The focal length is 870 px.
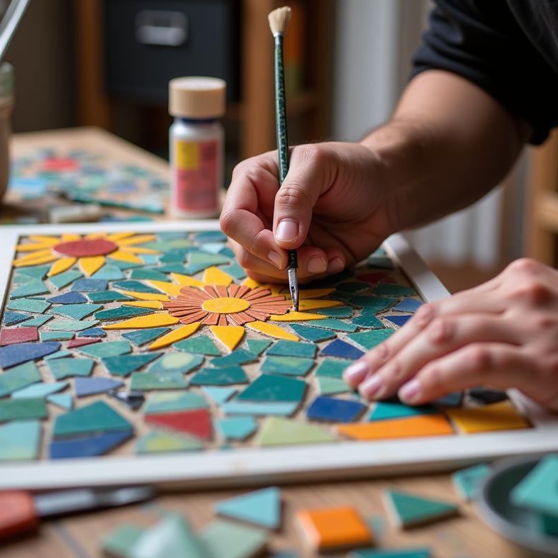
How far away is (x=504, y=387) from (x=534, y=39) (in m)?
0.52

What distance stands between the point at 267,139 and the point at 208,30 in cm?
31

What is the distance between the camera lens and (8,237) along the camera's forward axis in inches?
36.7

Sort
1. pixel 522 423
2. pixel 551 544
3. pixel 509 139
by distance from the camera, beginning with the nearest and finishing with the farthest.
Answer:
1. pixel 551 544
2. pixel 522 423
3. pixel 509 139

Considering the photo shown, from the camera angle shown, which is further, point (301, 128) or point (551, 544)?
point (301, 128)

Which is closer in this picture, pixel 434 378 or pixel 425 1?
pixel 434 378

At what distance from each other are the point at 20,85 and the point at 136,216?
5.03 feet

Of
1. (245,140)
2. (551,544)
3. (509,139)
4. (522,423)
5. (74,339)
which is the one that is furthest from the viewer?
(245,140)

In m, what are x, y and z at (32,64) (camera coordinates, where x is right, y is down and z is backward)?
(-0.68, -0.59, -2.44)

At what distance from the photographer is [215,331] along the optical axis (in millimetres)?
689

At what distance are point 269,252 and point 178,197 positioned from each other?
305 millimetres

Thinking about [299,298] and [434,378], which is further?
[299,298]

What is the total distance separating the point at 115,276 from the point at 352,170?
0.82ft

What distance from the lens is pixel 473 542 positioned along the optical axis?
456 mm

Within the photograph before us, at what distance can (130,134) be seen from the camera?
2683mm

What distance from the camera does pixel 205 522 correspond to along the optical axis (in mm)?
465

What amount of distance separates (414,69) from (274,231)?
0.43m

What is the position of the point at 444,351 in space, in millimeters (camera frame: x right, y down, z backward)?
(109, 47, -571)

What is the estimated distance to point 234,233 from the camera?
31.5 inches

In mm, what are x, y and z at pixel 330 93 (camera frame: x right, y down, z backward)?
(153, -555, -2628)

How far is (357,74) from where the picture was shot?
2.51 m

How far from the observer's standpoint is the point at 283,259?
0.78 metres

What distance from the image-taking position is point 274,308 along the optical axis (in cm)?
74
